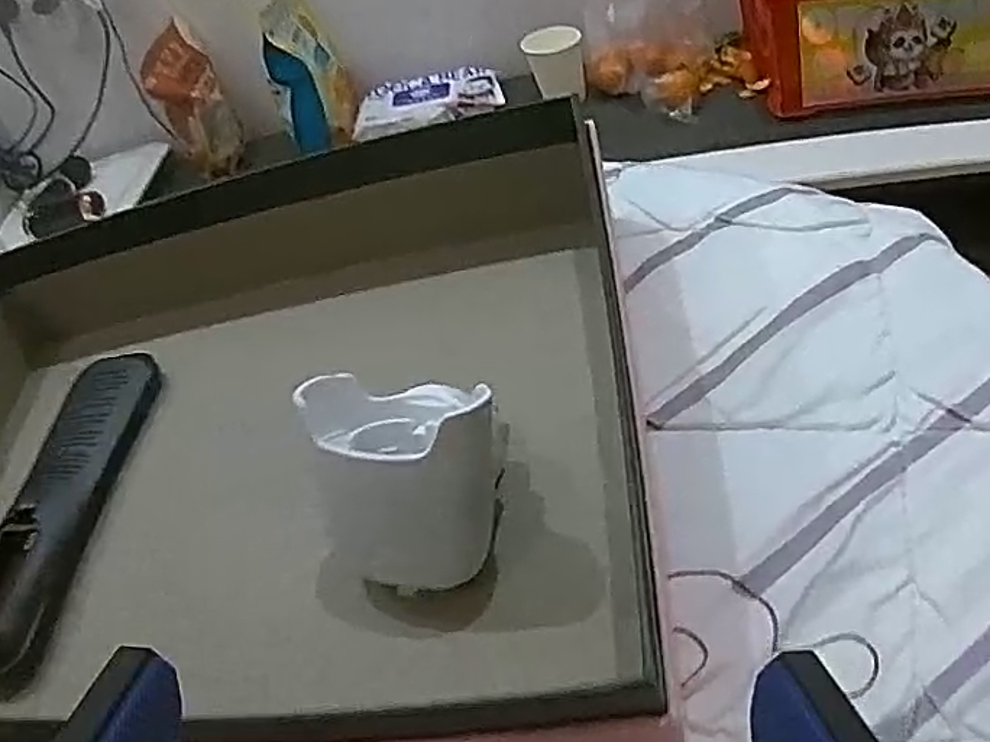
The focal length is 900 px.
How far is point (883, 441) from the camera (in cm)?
24.4
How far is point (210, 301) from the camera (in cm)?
37.6
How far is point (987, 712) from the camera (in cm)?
18.3
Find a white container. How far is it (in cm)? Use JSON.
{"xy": [408, 467], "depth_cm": 22.4}
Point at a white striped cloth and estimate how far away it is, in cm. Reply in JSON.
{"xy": [876, 454], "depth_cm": 24.2}
